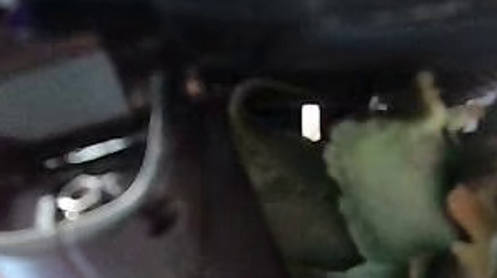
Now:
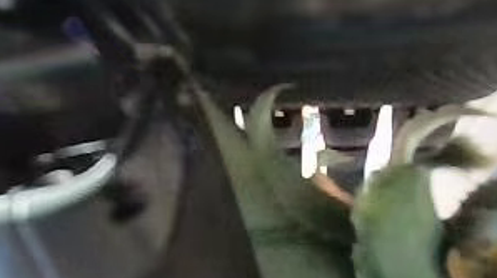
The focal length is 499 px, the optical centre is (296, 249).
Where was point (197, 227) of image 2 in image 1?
on the gripper
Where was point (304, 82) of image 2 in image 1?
on the gripper
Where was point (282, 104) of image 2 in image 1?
on the gripper
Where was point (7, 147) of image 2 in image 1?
on the gripper
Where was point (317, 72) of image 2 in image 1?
on the gripper
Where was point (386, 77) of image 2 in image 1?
on the gripper
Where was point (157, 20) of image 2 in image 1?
on the gripper
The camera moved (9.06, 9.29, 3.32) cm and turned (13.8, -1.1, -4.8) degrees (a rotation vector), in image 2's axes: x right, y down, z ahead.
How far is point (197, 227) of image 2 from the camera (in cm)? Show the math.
Same point in image 1: it moves with the camera, so can't triangulate
Depth by eye ≈ 6.3 cm
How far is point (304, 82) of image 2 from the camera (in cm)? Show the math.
Same point in image 1: it moves with the camera, so can't triangulate
Depth by eye ≈ 6.4 cm
